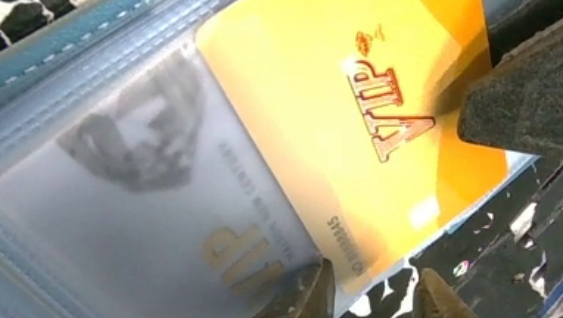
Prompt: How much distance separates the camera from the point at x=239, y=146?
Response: 11.9 centimeters

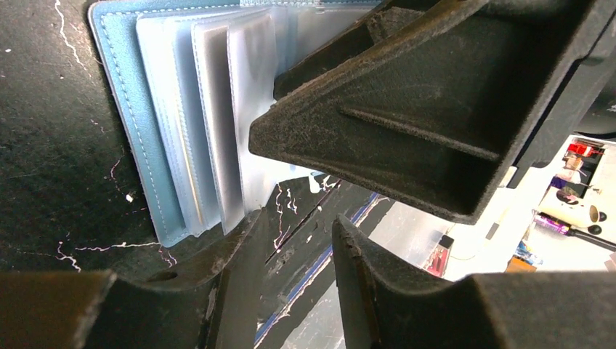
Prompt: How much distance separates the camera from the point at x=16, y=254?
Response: 10.9 centimeters

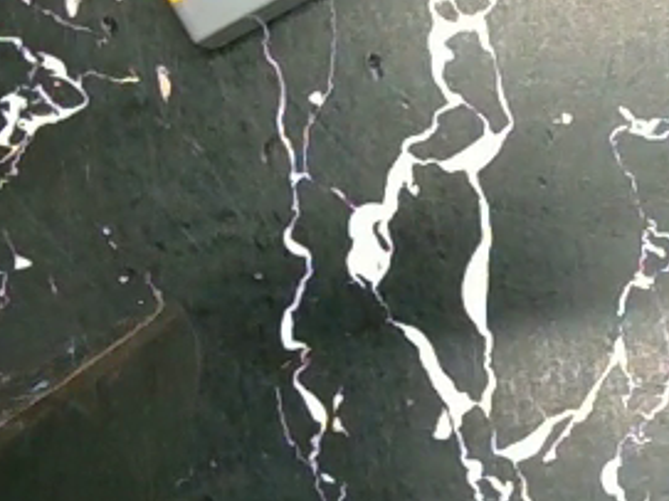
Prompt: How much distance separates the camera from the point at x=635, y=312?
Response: 26.2 centimeters

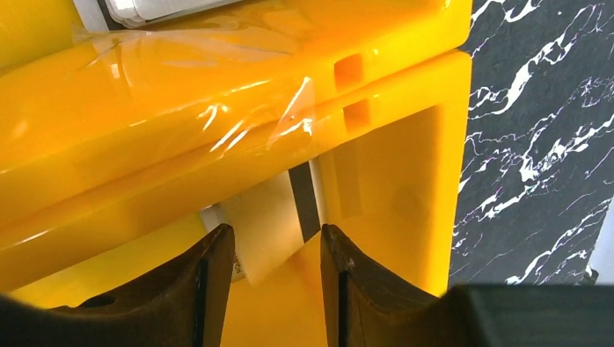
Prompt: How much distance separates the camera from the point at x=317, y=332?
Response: 15.9 centimeters

